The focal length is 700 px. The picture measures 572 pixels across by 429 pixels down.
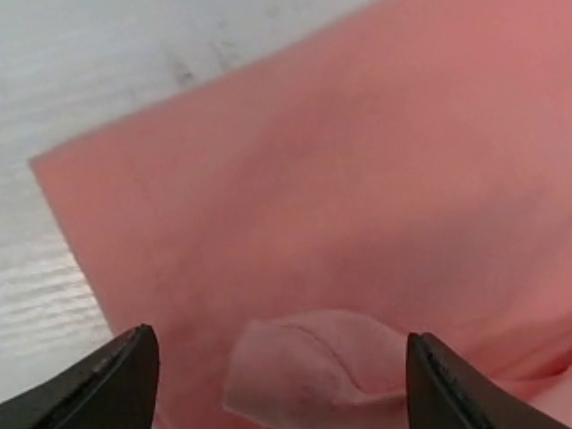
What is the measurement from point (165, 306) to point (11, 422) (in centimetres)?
10.1

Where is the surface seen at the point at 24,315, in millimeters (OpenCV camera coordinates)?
(-73, 28, 196)

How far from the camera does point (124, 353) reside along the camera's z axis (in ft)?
0.410

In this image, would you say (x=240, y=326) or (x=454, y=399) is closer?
(x=454, y=399)

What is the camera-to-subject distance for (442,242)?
208 millimetres

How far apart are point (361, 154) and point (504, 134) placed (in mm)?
45

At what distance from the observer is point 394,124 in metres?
0.211

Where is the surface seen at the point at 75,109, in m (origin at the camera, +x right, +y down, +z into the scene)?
(-0.060, -0.030, 0.204)

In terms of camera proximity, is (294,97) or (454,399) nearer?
(454,399)

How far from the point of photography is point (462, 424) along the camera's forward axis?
92 mm

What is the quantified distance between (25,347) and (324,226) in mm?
91

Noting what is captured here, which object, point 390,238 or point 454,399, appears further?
point 390,238

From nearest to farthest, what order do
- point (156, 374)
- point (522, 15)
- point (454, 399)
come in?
point (454, 399), point (156, 374), point (522, 15)

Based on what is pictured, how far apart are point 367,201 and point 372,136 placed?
0.76 inches

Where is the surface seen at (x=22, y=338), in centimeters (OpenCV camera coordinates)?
(-7.3, 3.5, 19.5)

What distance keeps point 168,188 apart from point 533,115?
112mm

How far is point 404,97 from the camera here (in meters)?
0.212

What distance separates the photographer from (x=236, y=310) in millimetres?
196

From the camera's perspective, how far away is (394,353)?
0.573ft

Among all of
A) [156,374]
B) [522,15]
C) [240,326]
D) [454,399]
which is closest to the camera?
[454,399]

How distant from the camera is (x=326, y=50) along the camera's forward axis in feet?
0.693

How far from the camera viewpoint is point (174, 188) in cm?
19.9

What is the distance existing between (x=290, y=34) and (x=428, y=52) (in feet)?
0.137
